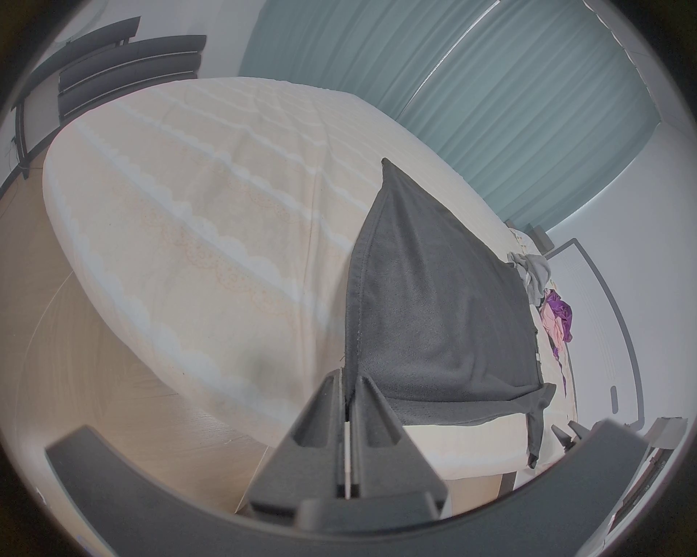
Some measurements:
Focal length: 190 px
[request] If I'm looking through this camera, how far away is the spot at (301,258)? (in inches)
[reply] Estimated at 5.9 inches.
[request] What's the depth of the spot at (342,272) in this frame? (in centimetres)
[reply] Roughly 16.4 centimetres.
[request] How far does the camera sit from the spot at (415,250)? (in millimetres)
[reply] 215 millimetres.
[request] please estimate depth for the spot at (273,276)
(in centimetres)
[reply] 13.2 centimetres or so.
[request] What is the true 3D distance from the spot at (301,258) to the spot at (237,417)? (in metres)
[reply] Just about 0.122 metres.
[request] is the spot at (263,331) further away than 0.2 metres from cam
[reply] no
